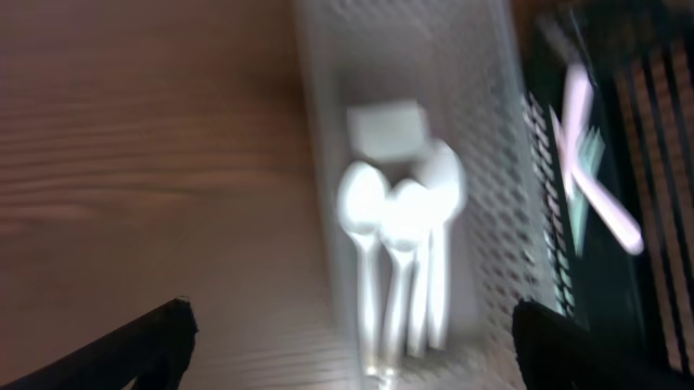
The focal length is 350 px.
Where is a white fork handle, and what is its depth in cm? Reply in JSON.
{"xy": [615, 216], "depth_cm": 28.8}
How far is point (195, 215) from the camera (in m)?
0.28
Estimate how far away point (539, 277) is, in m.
0.28
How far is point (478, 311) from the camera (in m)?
0.29
